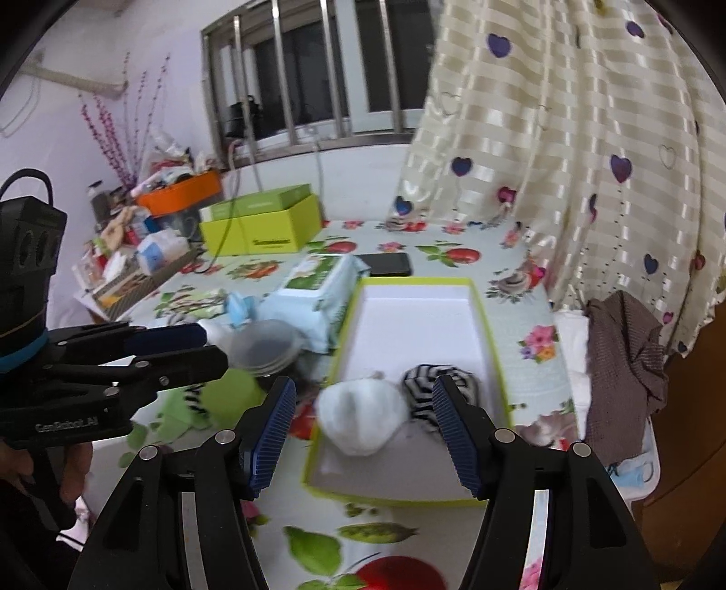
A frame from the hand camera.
Question: So how far is the point at x=141, y=171 from the point at x=250, y=356? (Unit: m) Leave out the unit.
Answer: 0.860

Question: For the point at x=427, y=390 and the point at x=252, y=451, how much farther from the camera is the first? (Unit: m) Leave out the unit.
Answer: 0.151

Question: Tell me the distance from the viewpoint to the point at x=439, y=392. (Unit: m) Leave out the unit.
Answer: 0.109

